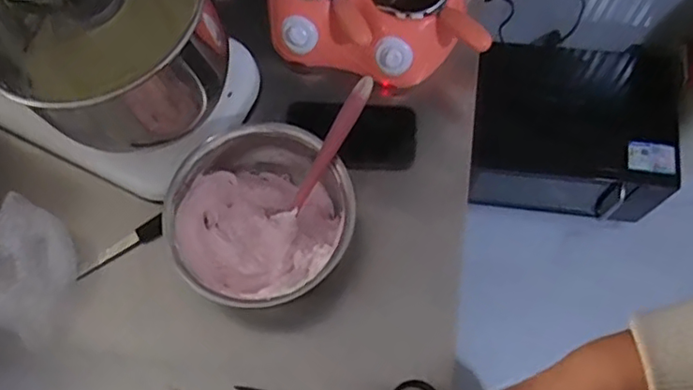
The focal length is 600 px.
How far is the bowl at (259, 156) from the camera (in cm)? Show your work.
Endpoints: (162, 215), (356, 215)
Real size ≈ 21.8 cm
Apparent size = 356 - 162 = 194 px
Depth = focal length · real size / apparent size = 600 · 21.8 / 194 = 67.4 cm
